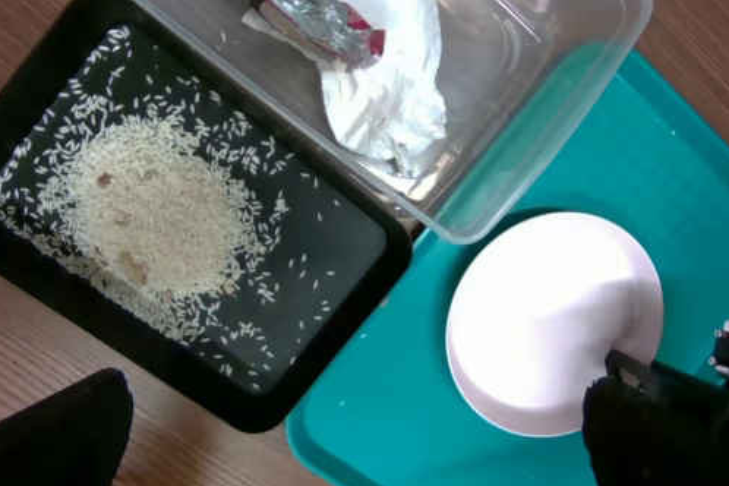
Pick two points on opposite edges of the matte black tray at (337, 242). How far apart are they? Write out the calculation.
True size ≈ 29.5 cm
Edge pixels: (2, 91), (334, 353)
Size in the image = √((334 − 2)² + (353 − 91)²) = 423 px
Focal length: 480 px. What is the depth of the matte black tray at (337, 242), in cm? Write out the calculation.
Depth = focal length × true size / size in the image = 480 × 29.5 / 423 = 33.5 cm
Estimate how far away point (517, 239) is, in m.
0.380
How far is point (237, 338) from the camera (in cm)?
36.4
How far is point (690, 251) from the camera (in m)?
0.407
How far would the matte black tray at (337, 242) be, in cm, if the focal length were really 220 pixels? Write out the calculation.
Depth = focal length × true size / size in the image = 220 × 29.5 / 423 = 15.3 cm
